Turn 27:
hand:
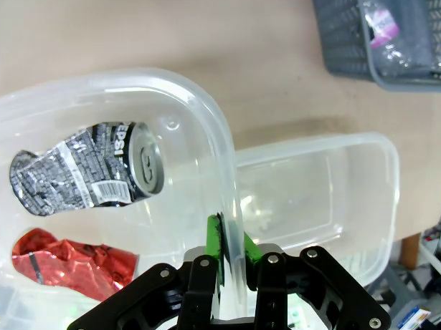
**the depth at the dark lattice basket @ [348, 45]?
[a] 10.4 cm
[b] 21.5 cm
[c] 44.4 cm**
b

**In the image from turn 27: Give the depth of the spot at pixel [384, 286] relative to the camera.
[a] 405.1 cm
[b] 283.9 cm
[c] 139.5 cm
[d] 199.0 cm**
c

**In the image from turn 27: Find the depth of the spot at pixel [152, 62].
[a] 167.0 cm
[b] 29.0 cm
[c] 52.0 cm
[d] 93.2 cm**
b

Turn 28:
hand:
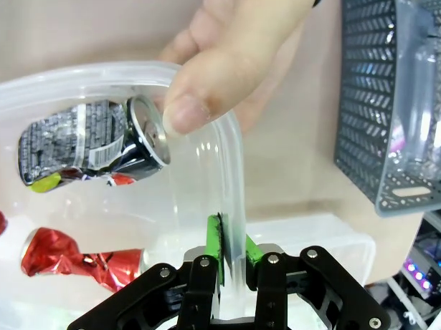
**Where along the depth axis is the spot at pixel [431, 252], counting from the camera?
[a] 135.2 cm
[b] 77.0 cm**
a

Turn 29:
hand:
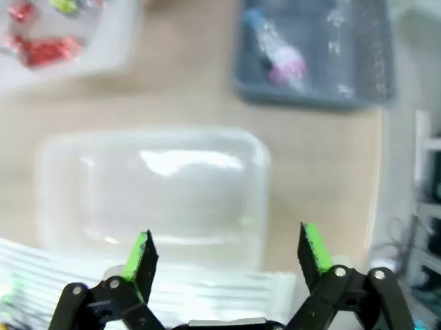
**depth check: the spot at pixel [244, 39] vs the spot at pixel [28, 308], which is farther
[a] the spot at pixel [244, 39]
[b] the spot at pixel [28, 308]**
b

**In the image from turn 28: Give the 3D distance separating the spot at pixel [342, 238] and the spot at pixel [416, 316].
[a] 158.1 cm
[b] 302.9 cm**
a

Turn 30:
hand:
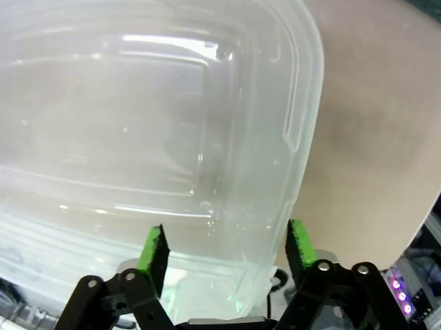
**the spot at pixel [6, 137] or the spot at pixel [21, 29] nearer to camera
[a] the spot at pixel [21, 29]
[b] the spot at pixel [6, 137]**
a

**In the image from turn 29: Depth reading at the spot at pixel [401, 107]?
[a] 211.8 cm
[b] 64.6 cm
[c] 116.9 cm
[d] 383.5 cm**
c

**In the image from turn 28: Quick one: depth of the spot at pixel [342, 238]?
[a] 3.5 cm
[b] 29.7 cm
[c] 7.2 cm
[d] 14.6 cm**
b

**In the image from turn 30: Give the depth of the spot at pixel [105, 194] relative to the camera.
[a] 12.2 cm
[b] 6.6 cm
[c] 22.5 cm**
c

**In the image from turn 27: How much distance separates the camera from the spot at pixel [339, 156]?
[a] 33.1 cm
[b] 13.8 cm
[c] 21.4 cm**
a

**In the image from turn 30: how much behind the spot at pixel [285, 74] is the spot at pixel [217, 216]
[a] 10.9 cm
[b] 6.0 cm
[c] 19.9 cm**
b

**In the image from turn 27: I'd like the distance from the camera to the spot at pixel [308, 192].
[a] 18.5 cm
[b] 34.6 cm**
b

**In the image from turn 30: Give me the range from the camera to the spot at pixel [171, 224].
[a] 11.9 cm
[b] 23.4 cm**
b

